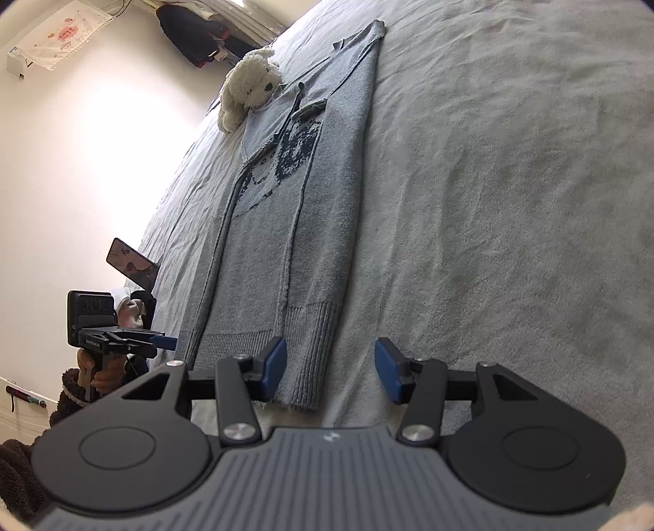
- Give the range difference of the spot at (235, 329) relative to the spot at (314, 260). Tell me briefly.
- That's about 2.2 inches.
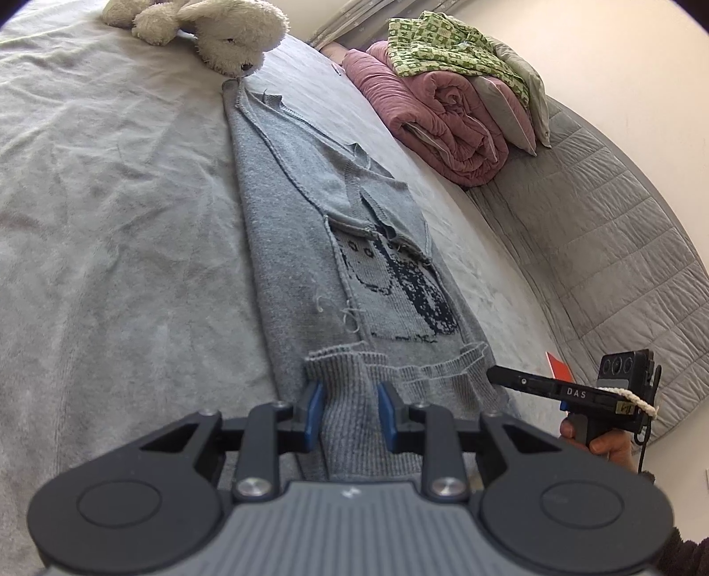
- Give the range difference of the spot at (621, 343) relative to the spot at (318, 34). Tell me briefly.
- That's about -34.4 inches.
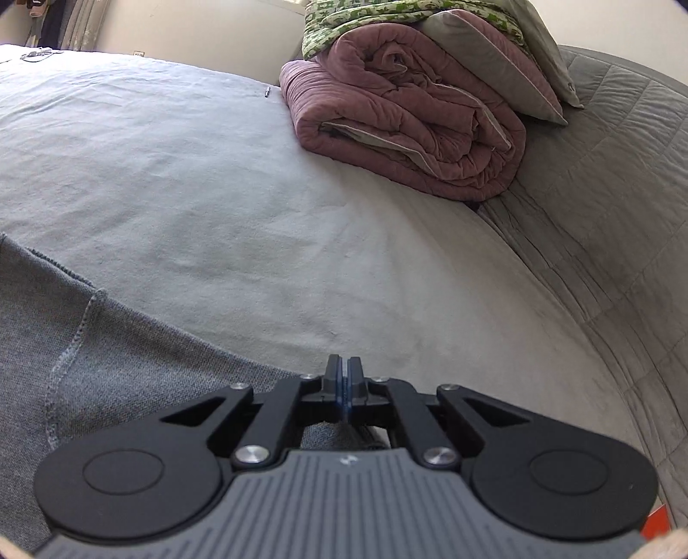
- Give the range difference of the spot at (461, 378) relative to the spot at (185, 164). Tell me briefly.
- That's about -2.4 inches.
